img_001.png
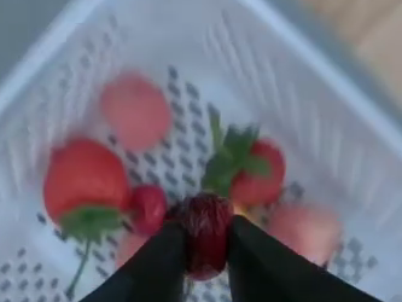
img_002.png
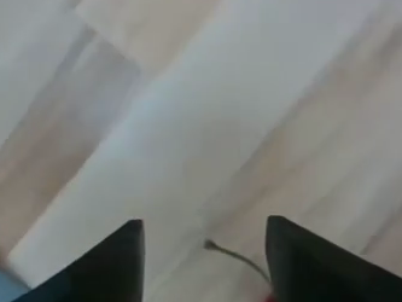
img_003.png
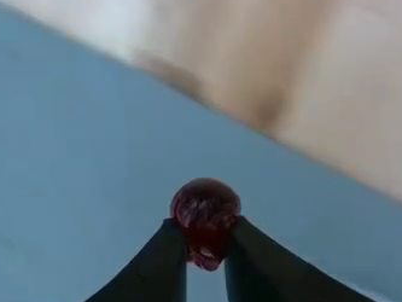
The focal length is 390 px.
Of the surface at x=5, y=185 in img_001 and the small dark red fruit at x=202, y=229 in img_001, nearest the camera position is the small dark red fruit at x=202, y=229 in img_001.
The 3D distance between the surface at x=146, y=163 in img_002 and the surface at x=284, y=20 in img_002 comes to 7.0 centimetres.
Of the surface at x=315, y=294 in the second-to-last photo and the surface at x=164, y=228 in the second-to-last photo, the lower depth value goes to the surface at x=315, y=294 in the second-to-last photo.
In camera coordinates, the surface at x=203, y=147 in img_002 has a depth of 14.1 centimetres.
